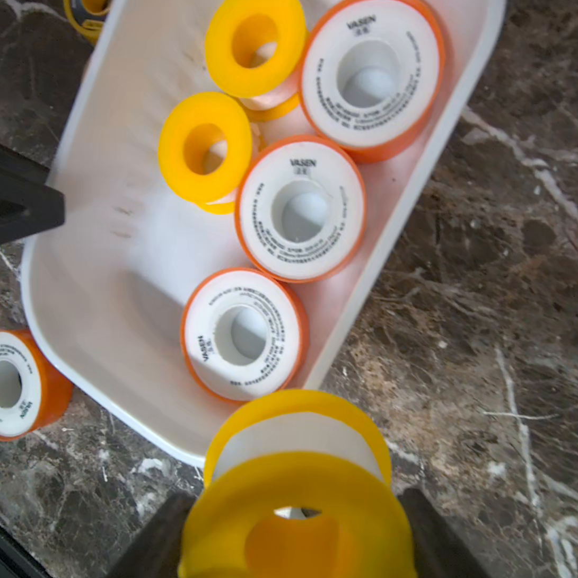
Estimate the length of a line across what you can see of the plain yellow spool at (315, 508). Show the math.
Actual span ≈ 4.8 cm
Opposite edges: (192, 508), (401, 508)
Apparent span = 401 - 192 = 209 px
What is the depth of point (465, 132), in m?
0.193
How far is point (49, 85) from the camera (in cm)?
25.8
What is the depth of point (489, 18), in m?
0.131
